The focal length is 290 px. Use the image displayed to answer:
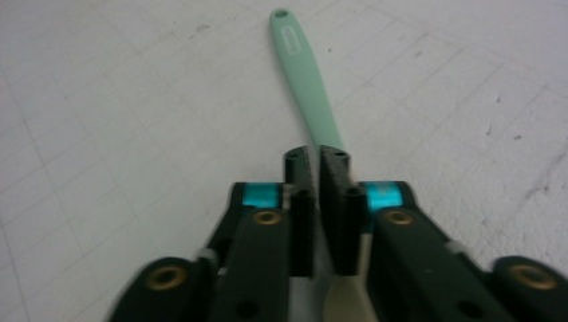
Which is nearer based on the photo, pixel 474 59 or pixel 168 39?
pixel 474 59

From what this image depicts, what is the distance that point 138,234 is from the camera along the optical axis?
0.12 metres

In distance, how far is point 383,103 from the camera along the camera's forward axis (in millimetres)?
134

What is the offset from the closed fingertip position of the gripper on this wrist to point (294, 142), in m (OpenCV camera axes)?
(-0.005, -0.014, 0.017)

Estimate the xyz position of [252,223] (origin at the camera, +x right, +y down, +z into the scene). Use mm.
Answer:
(-7, 14, 65)

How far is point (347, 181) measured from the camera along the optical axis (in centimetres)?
8.1

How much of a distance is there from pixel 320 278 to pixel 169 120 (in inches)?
4.17

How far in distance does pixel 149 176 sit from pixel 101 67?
0.09m

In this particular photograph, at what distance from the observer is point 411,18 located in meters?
0.16

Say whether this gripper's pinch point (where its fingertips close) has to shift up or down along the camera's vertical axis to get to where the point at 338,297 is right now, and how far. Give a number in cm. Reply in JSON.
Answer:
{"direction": "down", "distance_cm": 3.2}

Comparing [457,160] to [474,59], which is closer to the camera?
[457,160]

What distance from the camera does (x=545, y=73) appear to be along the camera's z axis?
0.432ft

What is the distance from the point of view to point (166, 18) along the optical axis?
19.4 cm

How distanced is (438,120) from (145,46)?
0.564 ft

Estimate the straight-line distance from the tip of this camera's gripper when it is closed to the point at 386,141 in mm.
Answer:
39

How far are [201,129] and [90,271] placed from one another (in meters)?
0.07

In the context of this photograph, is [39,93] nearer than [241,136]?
No

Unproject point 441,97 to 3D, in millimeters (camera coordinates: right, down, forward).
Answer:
(72, -29, 132)

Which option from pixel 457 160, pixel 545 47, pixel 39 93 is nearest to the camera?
pixel 457 160

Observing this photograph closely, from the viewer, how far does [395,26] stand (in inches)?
6.34

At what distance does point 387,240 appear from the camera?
0.199 ft

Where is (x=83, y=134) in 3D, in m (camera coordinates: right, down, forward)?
(-0.103, -0.013, 0.149)

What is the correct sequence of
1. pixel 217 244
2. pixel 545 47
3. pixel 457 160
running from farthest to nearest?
pixel 545 47, pixel 457 160, pixel 217 244

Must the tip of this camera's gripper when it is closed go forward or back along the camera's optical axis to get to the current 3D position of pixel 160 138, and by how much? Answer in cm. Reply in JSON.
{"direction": "forward", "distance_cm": 2.8}

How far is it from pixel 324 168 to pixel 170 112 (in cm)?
9.5

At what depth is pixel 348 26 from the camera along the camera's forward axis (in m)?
0.17

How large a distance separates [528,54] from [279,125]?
12.4 centimetres
